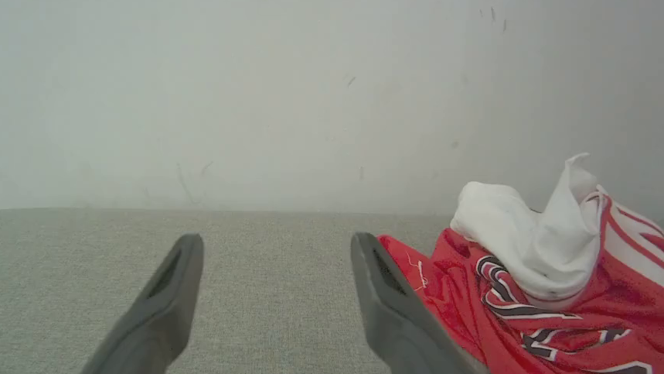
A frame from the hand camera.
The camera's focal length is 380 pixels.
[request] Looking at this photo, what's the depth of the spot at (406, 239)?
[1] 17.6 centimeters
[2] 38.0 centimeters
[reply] [2] 38.0 centimeters
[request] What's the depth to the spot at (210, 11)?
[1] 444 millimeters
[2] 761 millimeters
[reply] [1] 444 millimeters
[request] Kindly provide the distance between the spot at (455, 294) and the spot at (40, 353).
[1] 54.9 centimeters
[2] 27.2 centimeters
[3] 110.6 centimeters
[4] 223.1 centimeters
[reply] [2] 27.2 centimeters
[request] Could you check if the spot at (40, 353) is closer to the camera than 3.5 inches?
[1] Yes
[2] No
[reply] [2] No
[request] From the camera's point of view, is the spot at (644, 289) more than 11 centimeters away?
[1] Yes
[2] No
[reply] [1] Yes
